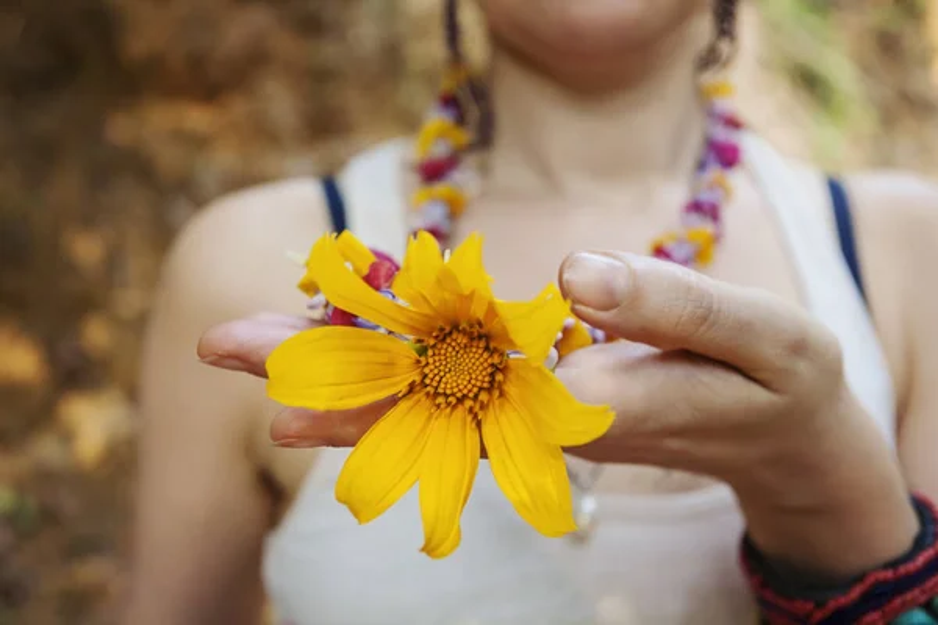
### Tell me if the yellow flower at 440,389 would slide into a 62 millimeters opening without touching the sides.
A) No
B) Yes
A) No

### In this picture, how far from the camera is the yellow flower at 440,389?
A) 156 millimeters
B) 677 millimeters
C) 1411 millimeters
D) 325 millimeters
D) 325 millimeters

